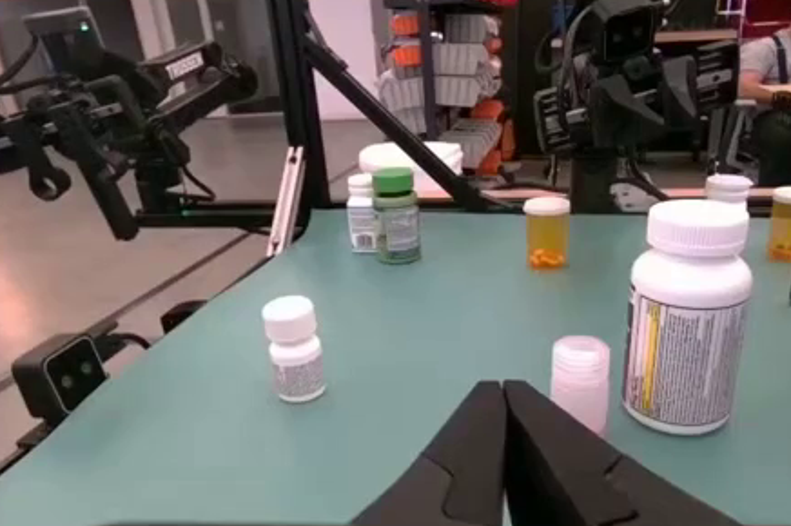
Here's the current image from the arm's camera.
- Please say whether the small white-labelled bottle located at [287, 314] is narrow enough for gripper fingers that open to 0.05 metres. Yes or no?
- Yes
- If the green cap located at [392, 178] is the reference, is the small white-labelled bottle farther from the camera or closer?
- Closer
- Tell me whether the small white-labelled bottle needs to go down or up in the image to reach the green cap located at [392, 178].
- Up
